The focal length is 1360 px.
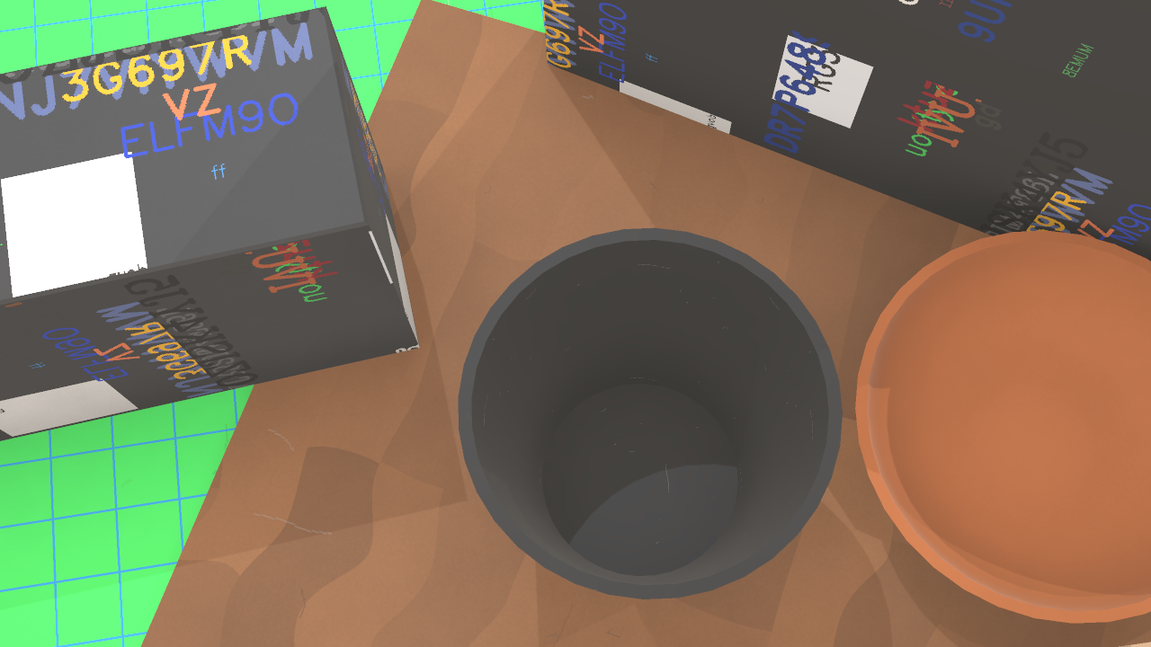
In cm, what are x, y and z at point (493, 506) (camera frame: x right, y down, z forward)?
(-1.8, 4.0, 29.5)

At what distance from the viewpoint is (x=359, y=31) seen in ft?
1.395

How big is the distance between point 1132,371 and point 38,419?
302 mm

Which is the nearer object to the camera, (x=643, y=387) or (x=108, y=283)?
(x=108, y=283)

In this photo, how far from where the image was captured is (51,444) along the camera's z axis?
38.4 centimetres

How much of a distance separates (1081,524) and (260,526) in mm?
223

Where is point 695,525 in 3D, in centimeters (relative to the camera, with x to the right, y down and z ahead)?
(3.3, 5.5, 36.8)

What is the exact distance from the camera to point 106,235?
30.3 centimetres

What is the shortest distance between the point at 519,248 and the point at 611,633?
0.375 ft

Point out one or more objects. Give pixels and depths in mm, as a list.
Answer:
- cup (650,413): 379 mm

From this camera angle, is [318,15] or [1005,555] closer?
[318,15]

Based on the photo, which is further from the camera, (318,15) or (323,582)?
(323,582)

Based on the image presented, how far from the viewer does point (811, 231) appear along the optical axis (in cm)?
40.0

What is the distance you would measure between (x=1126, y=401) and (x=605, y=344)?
147mm

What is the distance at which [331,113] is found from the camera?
312 millimetres

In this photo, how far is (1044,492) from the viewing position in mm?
370

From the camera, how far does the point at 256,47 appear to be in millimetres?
318

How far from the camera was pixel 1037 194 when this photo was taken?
36.6cm
